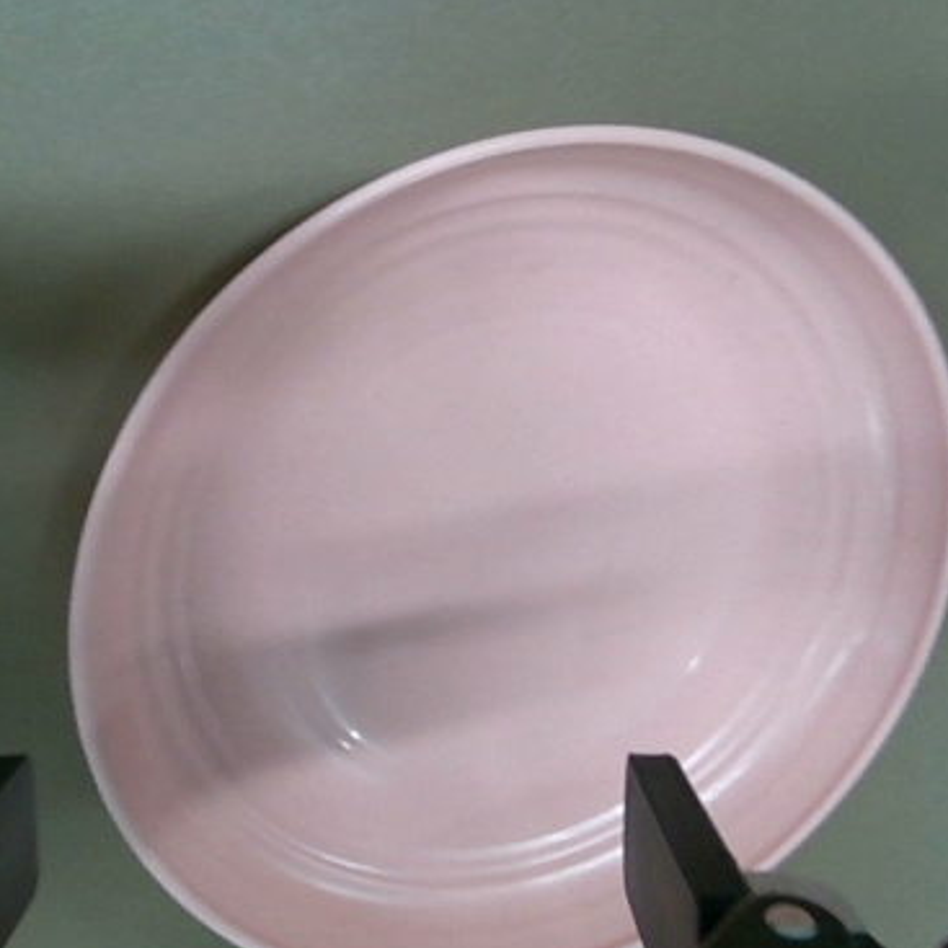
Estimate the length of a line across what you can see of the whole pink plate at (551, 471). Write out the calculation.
Real size ≈ 19.2 cm
Opposite edges: (112, 811), (919, 303)
Size in pixels = sqrt((919 - 112)^2 + (811 - 303)^2) = 954 px
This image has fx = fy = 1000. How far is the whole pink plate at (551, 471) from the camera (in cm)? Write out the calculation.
Depth = focal length * real size / size in pixels = 1000 * 19.2 / 954 = 20.1 cm
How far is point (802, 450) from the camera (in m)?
0.23
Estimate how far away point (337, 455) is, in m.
0.21
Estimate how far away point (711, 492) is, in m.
0.23
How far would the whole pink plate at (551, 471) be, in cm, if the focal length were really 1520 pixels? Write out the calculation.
Depth = focal length * real size / size in pixels = 1520 * 19.2 / 954 = 30.6 cm
